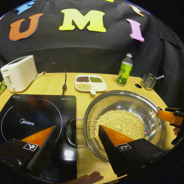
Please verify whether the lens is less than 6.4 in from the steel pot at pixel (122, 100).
No
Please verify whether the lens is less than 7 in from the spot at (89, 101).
No
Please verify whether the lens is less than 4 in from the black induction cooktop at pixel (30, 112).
No
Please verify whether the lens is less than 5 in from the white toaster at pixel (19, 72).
No
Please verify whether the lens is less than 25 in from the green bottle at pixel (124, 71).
Yes
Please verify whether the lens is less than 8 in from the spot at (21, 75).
No
